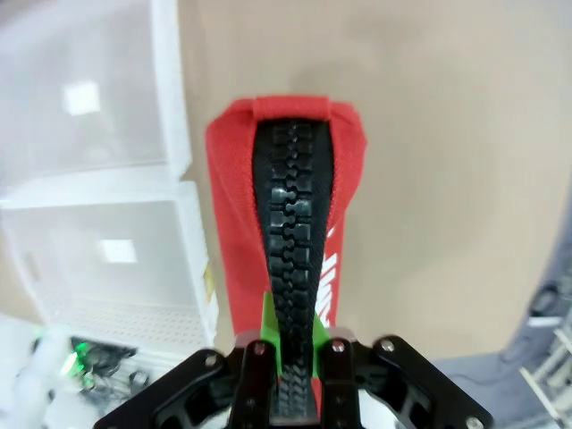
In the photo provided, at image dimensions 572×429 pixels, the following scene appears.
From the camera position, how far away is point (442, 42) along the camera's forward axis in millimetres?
273

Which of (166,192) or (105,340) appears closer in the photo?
(166,192)

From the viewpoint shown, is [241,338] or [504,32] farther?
[504,32]

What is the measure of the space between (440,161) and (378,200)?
8.4cm

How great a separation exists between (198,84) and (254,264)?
237 mm

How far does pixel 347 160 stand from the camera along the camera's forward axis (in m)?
0.11

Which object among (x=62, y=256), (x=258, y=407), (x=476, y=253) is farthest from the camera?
(x=62, y=256)

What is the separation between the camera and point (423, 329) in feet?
1.43

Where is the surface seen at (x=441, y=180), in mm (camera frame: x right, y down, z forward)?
(175, -44, 339)

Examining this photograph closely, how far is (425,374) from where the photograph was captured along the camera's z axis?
0.297ft

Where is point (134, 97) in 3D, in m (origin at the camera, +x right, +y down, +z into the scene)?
(-0.169, -0.134, 0.314)

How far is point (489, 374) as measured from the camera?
1.75m

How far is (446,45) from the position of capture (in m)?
0.27

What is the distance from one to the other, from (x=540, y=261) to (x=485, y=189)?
0.573 feet

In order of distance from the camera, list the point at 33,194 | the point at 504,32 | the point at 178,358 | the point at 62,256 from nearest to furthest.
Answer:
1. the point at 504,32
2. the point at 33,194
3. the point at 62,256
4. the point at 178,358

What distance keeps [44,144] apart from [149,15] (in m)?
0.22

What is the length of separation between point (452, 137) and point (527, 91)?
0.393ft

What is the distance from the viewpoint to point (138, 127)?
1.080ft

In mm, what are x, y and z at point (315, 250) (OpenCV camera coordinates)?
(9, 10, 102)

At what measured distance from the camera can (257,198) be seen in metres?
0.10

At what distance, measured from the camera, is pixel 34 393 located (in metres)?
0.53

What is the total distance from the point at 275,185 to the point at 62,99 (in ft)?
1.23

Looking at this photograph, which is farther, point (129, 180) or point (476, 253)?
point (476, 253)
